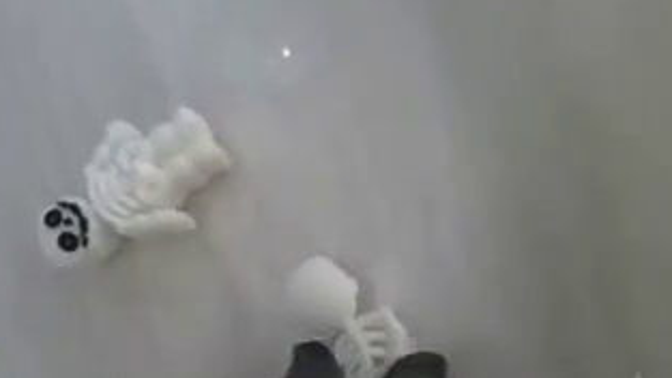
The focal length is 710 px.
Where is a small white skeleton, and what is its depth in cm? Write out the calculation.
Pixel: (147, 170)
Opposite edges: (41, 214), (224, 152)
Span in pixels = sqrt((224 - 41)**2 + (214 - 152)**2) = 193 px
Real span ~ 3.2 cm
Distance = focal length * real span / span in pixels = 710 * 3.2 / 193 = 11.8 cm
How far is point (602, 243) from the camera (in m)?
0.106
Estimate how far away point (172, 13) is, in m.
0.123
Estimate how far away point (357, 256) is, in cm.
11.4
